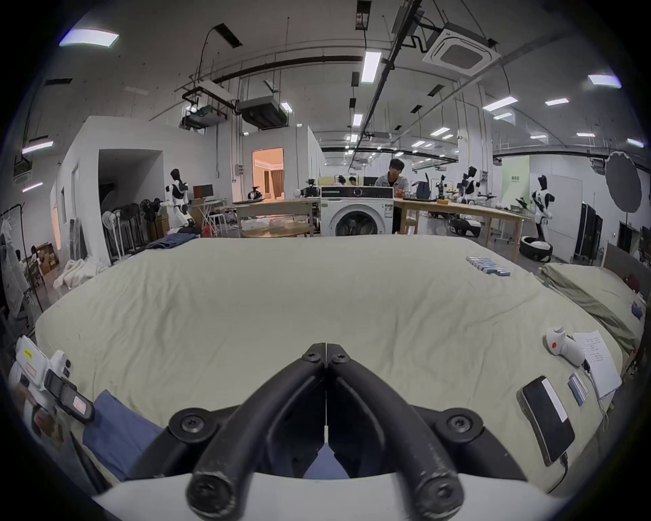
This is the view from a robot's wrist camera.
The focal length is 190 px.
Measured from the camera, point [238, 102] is 158.4 in away.
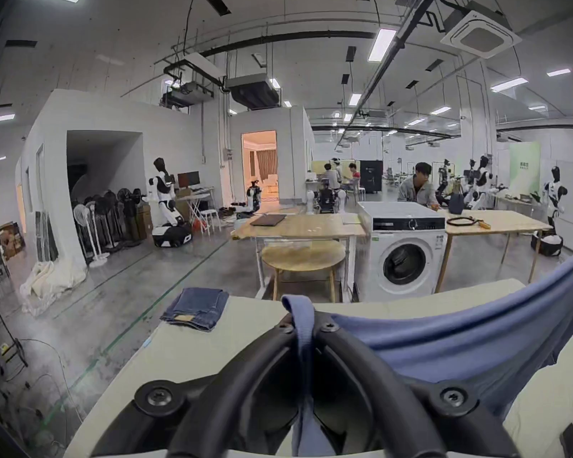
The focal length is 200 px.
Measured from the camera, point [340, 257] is 65.3 in away.
